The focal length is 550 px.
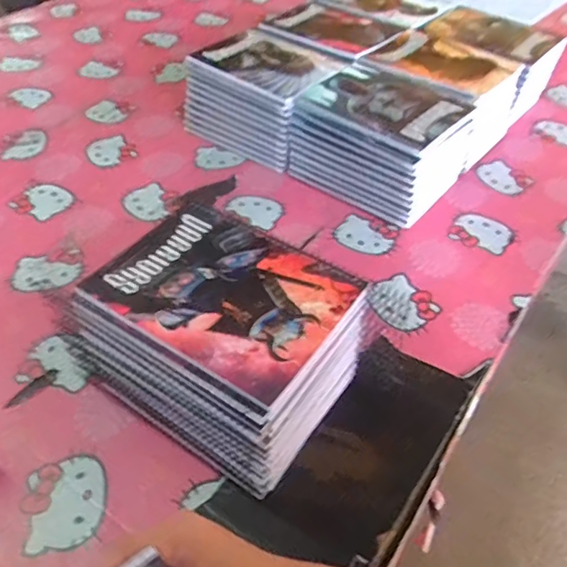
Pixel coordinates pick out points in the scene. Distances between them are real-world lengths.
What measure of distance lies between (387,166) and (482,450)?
1119 millimetres

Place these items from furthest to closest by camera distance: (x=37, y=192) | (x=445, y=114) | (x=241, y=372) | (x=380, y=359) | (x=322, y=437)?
1. (x=37, y=192)
2. (x=445, y=114)
3. (x=380, y=359)
4. (x=322, y=437)
5. (x=241, y=372)

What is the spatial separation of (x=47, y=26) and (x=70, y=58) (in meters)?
0.196

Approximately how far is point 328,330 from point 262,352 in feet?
0.179

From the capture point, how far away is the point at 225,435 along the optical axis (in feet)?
1.434

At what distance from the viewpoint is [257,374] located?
0.401 metres

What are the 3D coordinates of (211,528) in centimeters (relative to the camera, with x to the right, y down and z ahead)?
(-4.4, 14.9, 33.5)

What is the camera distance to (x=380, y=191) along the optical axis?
0.738m

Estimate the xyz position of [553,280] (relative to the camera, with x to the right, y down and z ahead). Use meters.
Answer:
(1.009, -0.012, 2.058)

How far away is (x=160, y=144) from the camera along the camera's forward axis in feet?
2.895

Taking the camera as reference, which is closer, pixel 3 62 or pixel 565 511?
pixel 3 62

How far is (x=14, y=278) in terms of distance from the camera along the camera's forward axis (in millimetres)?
666

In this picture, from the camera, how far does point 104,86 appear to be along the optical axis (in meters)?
1.027

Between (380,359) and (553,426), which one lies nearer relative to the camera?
(380,359)

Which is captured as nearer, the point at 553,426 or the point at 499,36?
the point at 499,36

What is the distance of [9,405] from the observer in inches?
21.50

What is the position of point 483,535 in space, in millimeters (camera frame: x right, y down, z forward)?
(496, 624, 1364)

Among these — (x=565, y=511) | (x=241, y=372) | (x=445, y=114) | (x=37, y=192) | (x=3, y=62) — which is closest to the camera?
(x=241, y=372)

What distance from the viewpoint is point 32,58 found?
112.0cm

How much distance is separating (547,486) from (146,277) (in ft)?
4.750

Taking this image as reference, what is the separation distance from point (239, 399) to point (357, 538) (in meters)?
0.182

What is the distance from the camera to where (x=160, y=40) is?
115.1 cm

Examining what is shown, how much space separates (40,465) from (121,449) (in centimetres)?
7.2
